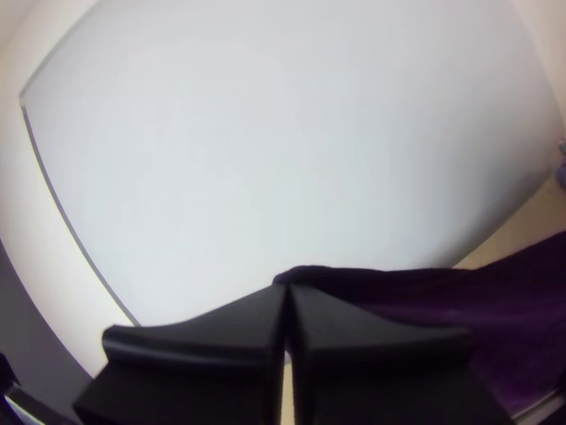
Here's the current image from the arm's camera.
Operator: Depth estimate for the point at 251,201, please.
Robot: I'd say 710 mm.
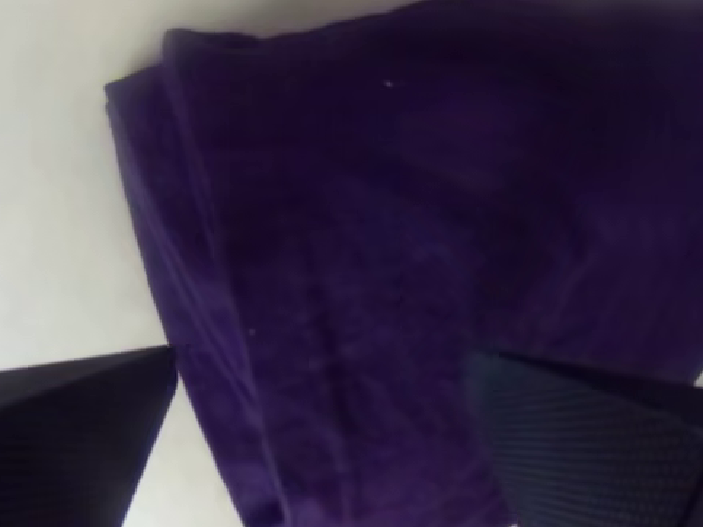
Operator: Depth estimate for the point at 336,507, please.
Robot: I'd say 113 mm.
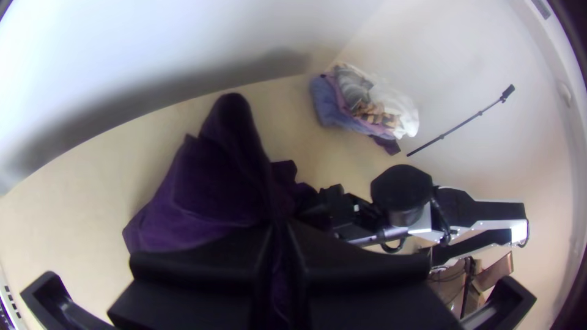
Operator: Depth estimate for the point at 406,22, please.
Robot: I'd say 736 mm.
